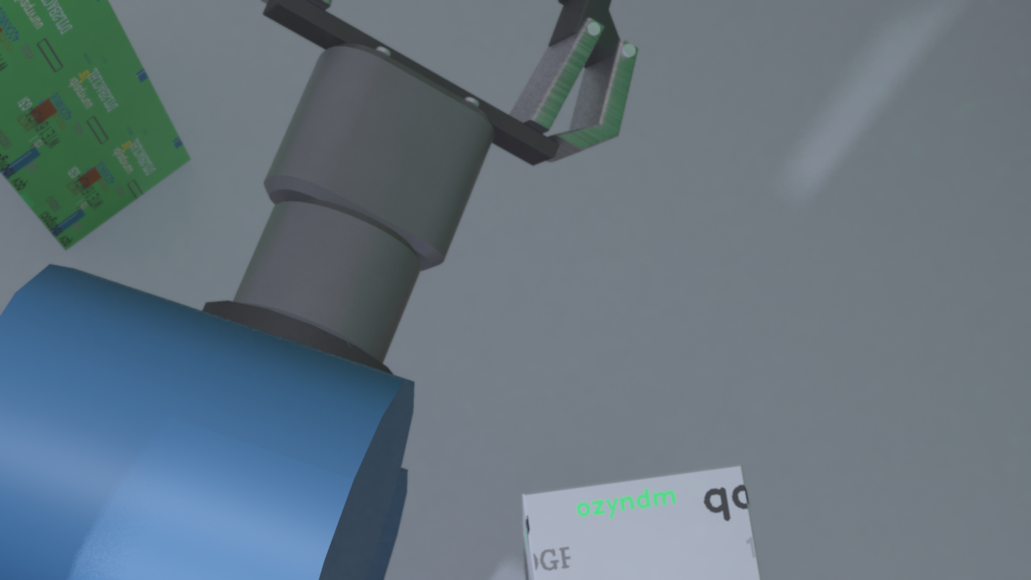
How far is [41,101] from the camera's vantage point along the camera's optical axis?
710 millimetres

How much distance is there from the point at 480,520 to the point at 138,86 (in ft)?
0.753

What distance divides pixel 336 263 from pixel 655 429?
27.0cm

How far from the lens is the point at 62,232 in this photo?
81.9cm

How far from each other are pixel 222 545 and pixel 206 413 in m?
0.031

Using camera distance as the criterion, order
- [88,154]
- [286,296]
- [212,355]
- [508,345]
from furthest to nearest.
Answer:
[508,345] > [88,154] > [286,296] > [212,355]

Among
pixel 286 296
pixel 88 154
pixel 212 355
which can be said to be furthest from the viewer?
pixel 88 154

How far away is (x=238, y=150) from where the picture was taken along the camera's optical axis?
2.789 ft

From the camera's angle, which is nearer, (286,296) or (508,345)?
(286,296)

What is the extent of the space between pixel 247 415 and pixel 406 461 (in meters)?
0.372

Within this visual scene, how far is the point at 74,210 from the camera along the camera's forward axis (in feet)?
2.653

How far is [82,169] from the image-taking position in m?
0.781

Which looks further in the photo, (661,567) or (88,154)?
(88,154)

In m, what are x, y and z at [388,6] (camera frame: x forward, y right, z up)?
(0.868, -0.058, 0.130)

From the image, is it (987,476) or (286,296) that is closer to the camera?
(286,296)

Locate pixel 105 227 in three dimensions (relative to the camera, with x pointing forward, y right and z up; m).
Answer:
(0.841, -0.182, 0.028)

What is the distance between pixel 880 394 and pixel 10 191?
15.49 inches

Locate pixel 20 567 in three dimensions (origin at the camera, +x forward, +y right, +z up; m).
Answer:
(0.447, -0.117, -0.065)

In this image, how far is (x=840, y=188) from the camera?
33.20 inches

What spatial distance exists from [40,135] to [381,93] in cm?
19.1

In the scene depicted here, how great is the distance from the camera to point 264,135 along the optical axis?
852mm

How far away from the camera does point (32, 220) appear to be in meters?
0.842

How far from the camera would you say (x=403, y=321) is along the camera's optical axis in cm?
82.9
